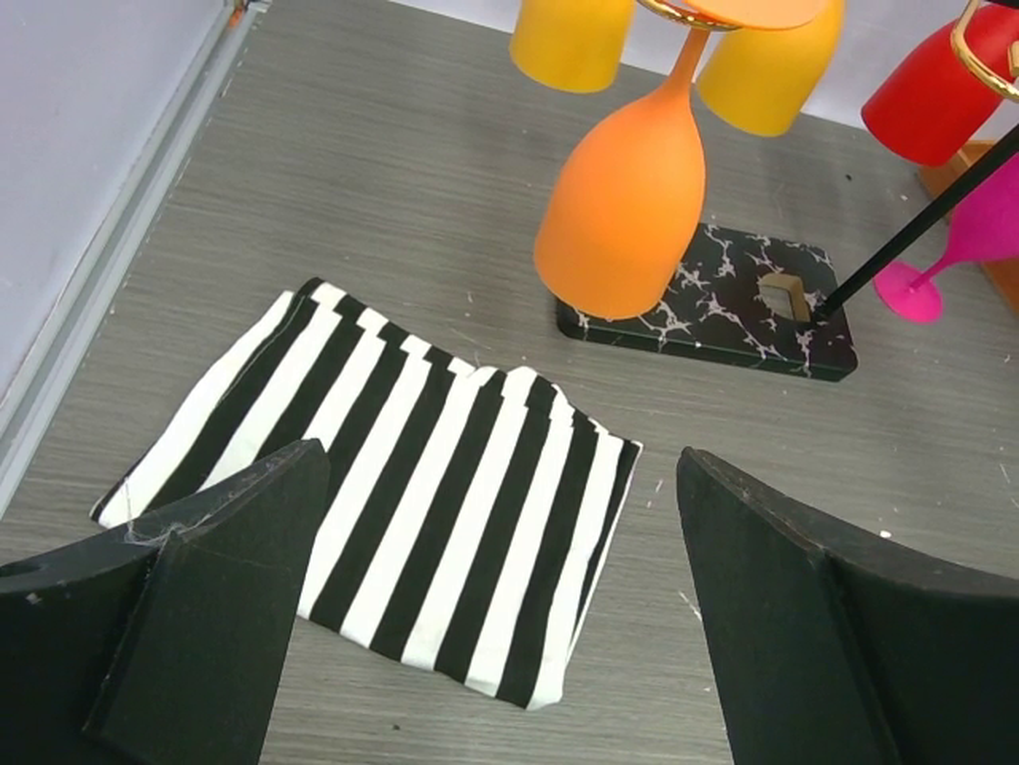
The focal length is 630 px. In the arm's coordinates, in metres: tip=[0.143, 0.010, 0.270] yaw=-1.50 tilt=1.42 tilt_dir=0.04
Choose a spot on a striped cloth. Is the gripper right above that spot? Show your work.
Striped cloth: at (480, 493)
Going straight down, the gripper lands at: (419, 629)
Error right in the picture ≈ 0.034 m
Error up in the picture ≈ 0.087 m
Picture right, in the arm's axes = (cos(yaw), sin(yaw)) = (cos(-1.50), sin(-1.50)) = (0.071, -0.997)
Picture up, in the arm's axes = (-sin(yaw), cos(yaw)) = (0.997, 0.071)
Move = error right × picture right + error up × picture up = 0.034 × (0.071, -0.997) + 0.087 × (0.997, 0.071) = (0.089, -0.028) m
Target = tip + move = (0.143, 0.010) + (0.089, -0.028) = (0.232, -0.018) m
Length of the move = √(0.089² + (-0.028)²) = 0.093 m
Lined up (within 0.02 m)? 0.093 ≥ 0.02, so no
